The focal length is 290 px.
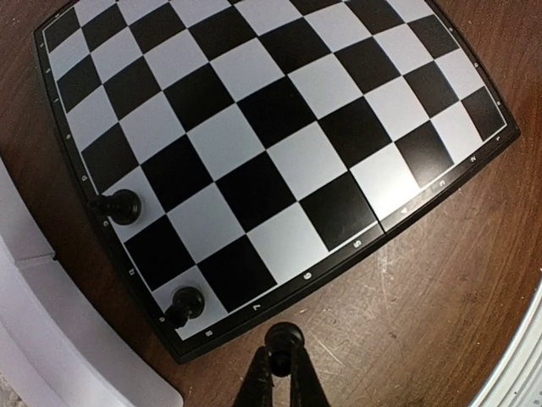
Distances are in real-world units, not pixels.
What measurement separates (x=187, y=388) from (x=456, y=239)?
20.8cm

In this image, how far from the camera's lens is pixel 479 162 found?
15.2 centimetres

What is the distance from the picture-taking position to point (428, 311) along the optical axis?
16.6 cm

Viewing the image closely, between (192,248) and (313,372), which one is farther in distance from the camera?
(192,248)

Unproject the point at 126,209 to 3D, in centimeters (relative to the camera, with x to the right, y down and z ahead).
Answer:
(-8.1, -0.1, 13.6)

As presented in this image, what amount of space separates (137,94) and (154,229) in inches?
3.15

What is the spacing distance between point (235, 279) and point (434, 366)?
0.159m

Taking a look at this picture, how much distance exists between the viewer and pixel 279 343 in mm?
93

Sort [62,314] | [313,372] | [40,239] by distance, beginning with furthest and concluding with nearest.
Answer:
[40,239] → [62,314] → [313,372]

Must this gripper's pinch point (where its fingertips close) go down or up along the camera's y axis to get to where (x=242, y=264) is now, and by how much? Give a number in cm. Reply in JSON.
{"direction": "up", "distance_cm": 2.6}

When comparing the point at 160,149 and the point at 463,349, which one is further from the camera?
the point at 463,349

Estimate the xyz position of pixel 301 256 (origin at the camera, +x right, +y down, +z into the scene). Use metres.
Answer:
(0.012, 0.023, 0.147)

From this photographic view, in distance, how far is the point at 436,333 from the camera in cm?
16.6

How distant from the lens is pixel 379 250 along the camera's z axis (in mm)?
165

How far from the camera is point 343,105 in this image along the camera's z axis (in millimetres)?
148

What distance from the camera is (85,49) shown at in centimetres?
14.3

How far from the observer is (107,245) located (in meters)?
0.144

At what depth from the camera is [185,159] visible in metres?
0.145

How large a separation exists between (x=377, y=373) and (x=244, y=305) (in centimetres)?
10.6

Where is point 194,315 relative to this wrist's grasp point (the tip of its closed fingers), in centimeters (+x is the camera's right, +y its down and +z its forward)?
(-4.5, 0.1, 4.4)

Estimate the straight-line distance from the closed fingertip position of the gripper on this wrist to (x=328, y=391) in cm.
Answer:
10.2

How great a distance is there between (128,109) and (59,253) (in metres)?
0.111

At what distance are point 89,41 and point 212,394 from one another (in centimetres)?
25.5

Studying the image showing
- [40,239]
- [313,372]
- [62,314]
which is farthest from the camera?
[40,239]

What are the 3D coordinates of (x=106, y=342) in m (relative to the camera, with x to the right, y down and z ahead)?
(-0.107, 0.081, 0.142)

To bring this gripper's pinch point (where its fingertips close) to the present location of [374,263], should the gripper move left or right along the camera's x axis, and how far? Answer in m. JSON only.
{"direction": "right", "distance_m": 0.057}

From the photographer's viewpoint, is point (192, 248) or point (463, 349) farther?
point (463, 349)
